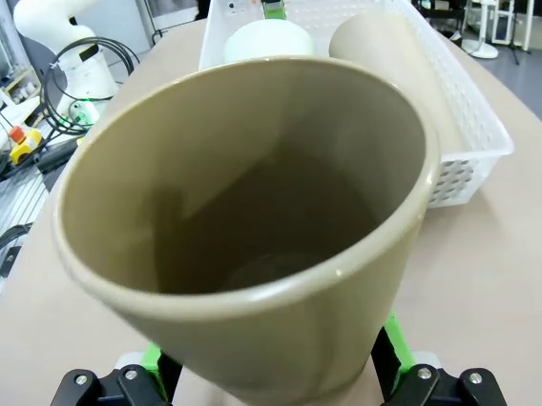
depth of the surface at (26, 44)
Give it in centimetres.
The surface at (26, 44) sits about 360.8 centimetres away.

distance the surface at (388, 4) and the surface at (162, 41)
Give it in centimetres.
Around 60.4 centimetres, point to point.

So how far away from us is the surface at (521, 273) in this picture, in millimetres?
It's 192 millimetres away.

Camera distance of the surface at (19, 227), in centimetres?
About 52.2 centimetres from the camera.

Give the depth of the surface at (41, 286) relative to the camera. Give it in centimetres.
The camera is 26.1 centimetres from the surface at (41, 286).

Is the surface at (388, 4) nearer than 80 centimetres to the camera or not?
yes

